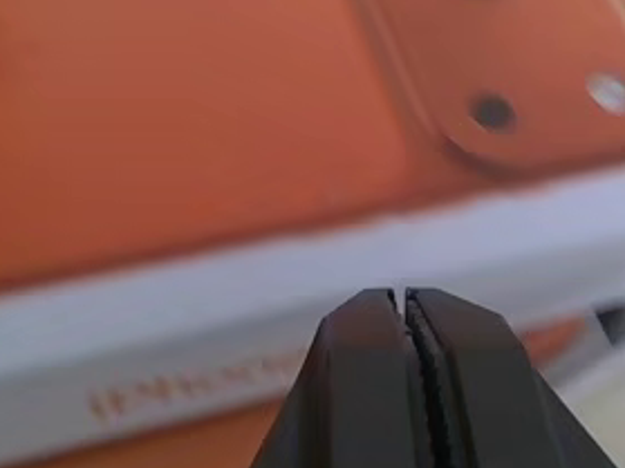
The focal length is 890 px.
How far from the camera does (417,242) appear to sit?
0.399ft

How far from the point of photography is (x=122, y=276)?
11.3 cm

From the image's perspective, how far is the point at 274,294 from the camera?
0.377 ft

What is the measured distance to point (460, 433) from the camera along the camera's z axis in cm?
6.8

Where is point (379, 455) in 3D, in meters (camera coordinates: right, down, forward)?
(0.005, 0.016, 0.065)

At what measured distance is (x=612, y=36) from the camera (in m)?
0.145

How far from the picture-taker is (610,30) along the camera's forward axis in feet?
0.479

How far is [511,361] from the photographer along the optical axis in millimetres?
74

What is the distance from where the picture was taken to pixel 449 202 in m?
0.126

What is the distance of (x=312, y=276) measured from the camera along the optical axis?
11.7 cm
